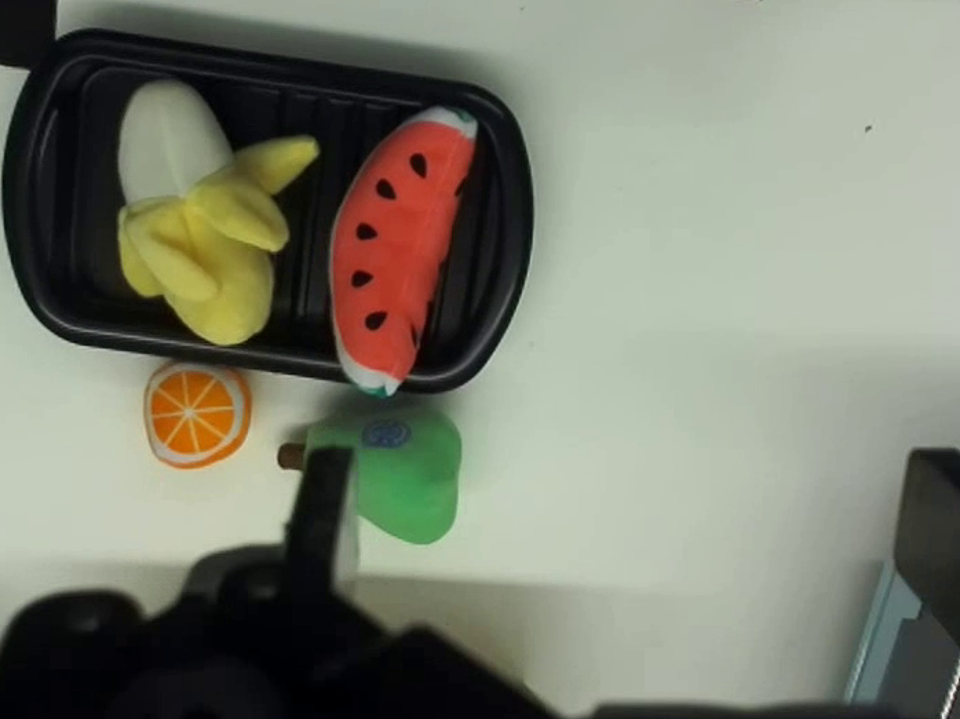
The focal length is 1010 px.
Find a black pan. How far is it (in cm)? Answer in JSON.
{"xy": [302, 281], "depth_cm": 52.2}
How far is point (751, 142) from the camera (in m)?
0.504
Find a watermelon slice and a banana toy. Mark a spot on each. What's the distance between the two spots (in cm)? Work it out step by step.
Watermelon slice: at (401, 247), depth ≈ 46.8 cm
Banana toy: at (196, 225), depth ≈ 46.7 cm
Gap in the image plane ≈ 9.5 cm
Depth gap = 46.8 - 46.7 = 0.1 cm
Straight-line distance = √(gap in the image plane² + depth gap²) = √(9.5² + 0.1²) = 9.5 cm
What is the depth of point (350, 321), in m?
0.473
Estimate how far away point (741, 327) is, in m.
0.525
